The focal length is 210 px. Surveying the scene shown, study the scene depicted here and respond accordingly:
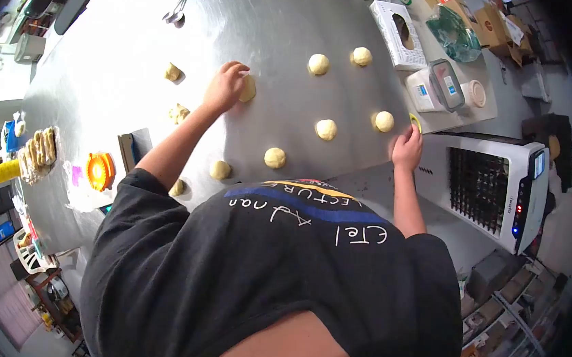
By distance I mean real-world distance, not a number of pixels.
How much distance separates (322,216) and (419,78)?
472 millimetres

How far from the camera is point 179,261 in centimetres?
13.7

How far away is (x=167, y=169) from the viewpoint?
32.1cm

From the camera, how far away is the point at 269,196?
0.673ft

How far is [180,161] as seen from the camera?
34.2 cm

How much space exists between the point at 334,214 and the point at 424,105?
0.466m

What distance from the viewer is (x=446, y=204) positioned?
3.237ft

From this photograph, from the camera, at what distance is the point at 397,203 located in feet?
1.387

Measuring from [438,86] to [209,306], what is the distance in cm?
56.6

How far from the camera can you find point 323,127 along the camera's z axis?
0.443m

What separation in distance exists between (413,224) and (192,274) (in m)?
0.398

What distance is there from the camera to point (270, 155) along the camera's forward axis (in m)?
0.455

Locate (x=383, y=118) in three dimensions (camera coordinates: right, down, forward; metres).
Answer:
(0.226, -0.140, 0.436)

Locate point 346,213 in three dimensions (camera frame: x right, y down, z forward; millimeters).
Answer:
(68, 39, 224)

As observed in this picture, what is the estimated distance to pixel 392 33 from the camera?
40.9cm

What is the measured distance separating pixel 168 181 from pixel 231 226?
23.3cm

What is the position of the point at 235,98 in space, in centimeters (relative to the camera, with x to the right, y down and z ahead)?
(-9.8, -15.8, 38.4)
